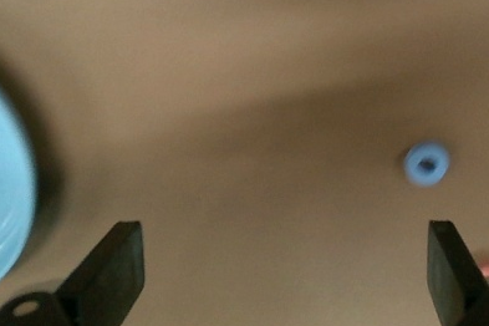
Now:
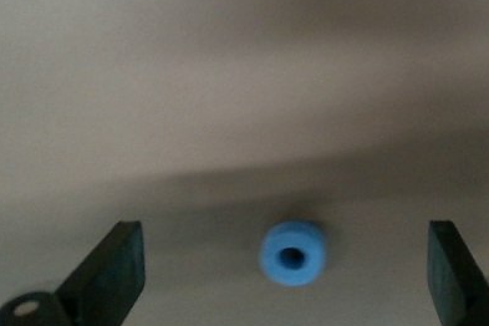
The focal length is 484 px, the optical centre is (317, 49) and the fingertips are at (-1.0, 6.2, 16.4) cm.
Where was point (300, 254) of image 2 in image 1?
[431, 163]
